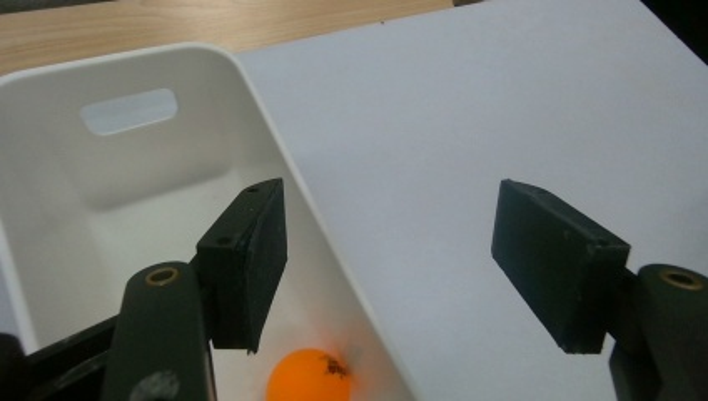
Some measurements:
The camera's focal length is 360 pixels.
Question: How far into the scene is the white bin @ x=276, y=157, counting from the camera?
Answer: ~6.3 inches

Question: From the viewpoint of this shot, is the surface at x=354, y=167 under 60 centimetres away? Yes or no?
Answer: Yes

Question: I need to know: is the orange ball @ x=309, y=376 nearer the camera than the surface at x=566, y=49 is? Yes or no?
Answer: Yes

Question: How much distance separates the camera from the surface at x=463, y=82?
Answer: ~13.5 inches

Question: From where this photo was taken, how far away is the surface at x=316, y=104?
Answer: ~11.6 inches

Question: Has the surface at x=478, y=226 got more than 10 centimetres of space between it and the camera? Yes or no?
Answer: Yes

